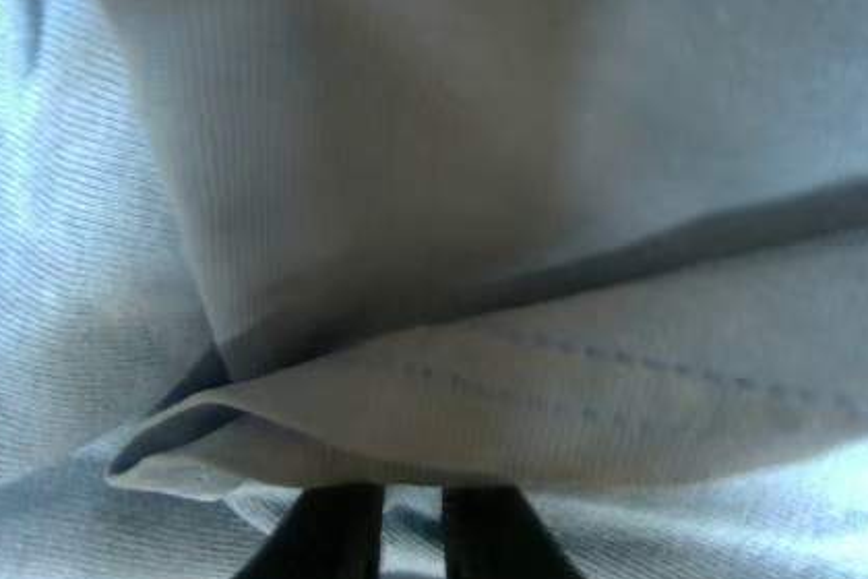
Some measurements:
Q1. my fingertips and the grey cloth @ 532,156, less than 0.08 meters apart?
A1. yep

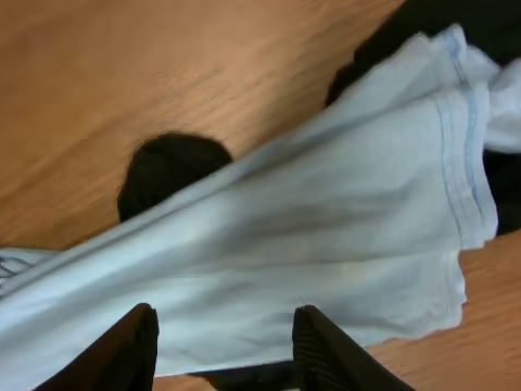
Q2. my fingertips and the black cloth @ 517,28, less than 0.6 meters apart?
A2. yep

